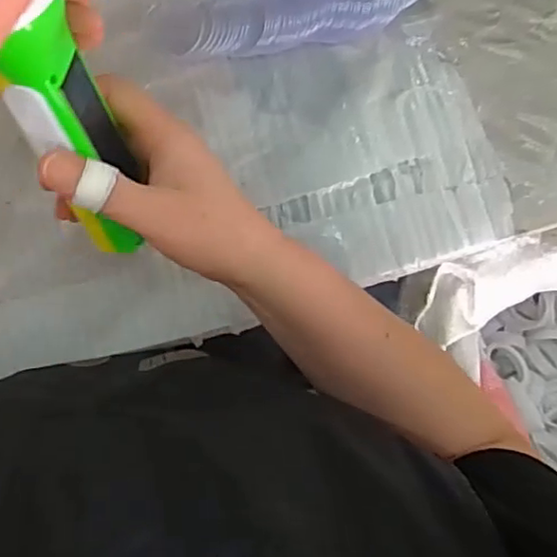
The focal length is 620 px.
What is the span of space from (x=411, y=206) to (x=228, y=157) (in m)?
0.134

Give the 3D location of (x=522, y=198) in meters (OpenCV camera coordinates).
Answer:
(0.171, -0.060, 0.477)

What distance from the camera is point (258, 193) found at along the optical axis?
1.409ft

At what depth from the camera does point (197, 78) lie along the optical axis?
16.33 inches

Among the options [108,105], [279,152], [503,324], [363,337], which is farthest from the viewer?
[503,324]

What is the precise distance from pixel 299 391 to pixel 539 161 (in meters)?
0.275

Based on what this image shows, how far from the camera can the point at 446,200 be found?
1.515ft

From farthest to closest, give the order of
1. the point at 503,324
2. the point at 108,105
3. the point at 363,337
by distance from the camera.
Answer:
the point at 503,324
the point at 363,337
the point at 108,105

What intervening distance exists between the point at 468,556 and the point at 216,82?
311 mm

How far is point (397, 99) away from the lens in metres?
0.456

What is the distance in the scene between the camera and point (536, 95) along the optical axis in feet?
1.566

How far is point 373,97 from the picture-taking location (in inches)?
17.80

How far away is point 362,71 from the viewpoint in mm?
451

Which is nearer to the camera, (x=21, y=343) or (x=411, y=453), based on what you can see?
(x=411, y=453)

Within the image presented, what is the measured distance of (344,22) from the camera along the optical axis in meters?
0.421

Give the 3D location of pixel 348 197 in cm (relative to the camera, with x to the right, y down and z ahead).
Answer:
(4.7, -5.8, 44.4)

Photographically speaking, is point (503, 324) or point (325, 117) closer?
point (325, 117)

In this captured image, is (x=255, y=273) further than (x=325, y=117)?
No

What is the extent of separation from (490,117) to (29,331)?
35.6 cm

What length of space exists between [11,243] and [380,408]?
24.5 cm

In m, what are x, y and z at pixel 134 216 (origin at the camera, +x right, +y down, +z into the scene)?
(-0.069, -0.030, 0.288)

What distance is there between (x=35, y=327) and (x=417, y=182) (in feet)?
0.919

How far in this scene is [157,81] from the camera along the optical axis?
41.0cm
